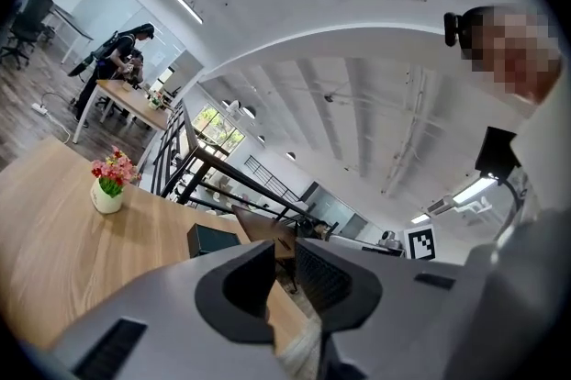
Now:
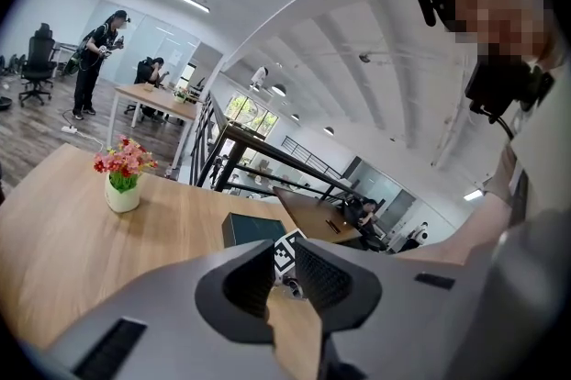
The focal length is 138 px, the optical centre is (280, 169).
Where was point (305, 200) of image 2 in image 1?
[261, 220]
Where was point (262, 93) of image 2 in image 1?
[233, 111]
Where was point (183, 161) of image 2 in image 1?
[145, 168]
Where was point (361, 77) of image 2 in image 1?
[325, 112]
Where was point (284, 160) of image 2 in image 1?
[245, 182]
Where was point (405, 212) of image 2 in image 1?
[357, 234]
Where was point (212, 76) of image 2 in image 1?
[188, 85]
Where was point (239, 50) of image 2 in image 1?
[220, 68]
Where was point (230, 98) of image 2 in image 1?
[201, 109]
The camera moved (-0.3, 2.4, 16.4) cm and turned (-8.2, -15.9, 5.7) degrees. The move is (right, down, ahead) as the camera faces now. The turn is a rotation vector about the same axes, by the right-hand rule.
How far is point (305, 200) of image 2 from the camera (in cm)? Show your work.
Same point in image 1: (261, 220)
Lens distortion: small
With the camera's turn undone = (261, 220) rotated by (8.2, 15.9, -5.7) degrees = (304, 198)
Disparity in y = 198 - 200 = -2 px, too small to triangulate
Estimated depth ≈ 135.4 cm
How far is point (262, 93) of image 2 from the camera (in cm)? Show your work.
Same point in image 1: (233, 111)
Lens distortion: too large to triangulate
Estimated depth ≈ 601.8 cm
